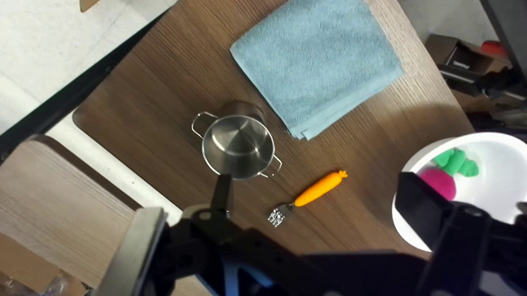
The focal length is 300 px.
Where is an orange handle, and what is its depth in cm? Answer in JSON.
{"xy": [332, 180], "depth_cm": 47.9}
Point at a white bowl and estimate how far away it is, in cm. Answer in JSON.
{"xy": [493, 190], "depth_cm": 47.5}
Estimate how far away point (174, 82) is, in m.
0.414
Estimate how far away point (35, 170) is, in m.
0.311
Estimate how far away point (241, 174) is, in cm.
41.6
